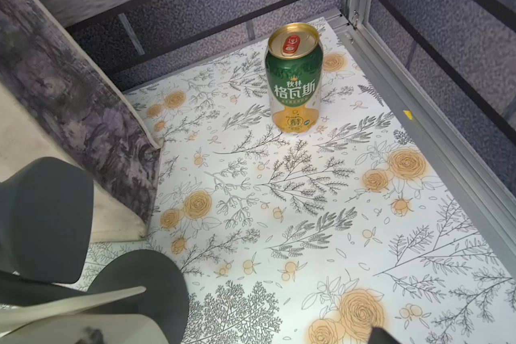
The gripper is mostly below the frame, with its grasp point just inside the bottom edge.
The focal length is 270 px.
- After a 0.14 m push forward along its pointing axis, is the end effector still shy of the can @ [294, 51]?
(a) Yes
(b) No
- a
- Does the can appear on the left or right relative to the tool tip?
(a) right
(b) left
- a
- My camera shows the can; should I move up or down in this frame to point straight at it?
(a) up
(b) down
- a
